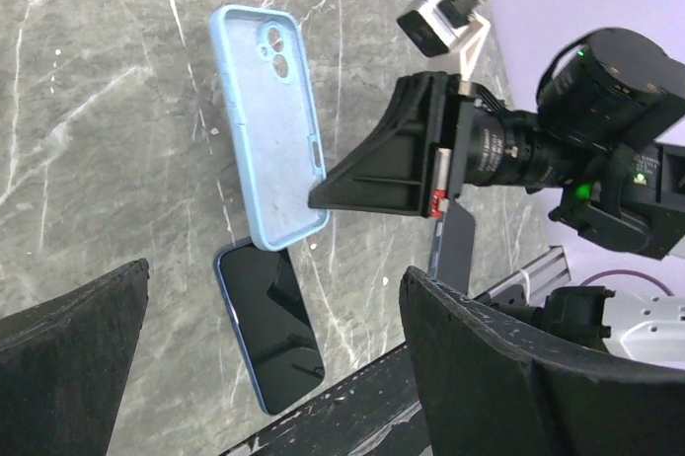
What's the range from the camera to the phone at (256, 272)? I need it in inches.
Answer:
~14.4 inches
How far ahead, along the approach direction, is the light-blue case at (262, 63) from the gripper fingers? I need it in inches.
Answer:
~6.9 inches
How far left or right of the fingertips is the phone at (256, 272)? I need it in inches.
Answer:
left 1.0 inches
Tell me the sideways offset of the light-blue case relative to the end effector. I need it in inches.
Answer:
left 0.6 inches
